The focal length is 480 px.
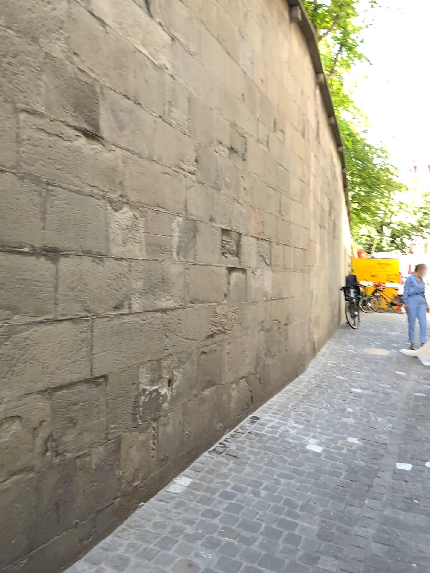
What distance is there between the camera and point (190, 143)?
328 centimetres

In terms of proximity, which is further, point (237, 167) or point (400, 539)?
point (237, 167)

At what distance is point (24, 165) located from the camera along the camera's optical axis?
195cm

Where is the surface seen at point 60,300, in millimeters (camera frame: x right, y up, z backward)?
(-693, -67, -2129)

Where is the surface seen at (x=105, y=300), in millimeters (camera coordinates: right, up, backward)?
(-559, -76, -2410)

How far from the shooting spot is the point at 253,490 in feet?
9.56

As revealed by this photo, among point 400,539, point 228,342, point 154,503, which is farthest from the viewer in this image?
point 228,342

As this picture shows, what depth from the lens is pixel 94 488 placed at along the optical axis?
2.33 metres

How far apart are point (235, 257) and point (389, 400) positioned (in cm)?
234

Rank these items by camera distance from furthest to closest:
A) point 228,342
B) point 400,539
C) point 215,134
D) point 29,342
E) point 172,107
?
point 228,342, point 215,134, point 172,107, point 400,539, point 29,342

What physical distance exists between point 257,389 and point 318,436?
0.91m

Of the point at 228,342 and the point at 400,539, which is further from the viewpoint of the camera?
the point at 228,342

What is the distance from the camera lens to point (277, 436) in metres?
3.80

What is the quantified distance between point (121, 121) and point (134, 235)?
608mm

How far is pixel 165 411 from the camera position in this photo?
299 centimetres

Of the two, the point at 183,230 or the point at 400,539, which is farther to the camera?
the point at 183,230

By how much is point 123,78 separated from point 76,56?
37cm

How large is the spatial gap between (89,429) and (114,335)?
477mm

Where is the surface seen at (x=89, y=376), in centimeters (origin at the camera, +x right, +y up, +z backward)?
(-61, -44, -230)

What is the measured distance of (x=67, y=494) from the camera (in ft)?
7.13

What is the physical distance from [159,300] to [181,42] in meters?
1.73

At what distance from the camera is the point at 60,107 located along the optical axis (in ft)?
6.98

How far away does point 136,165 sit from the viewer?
267 cm
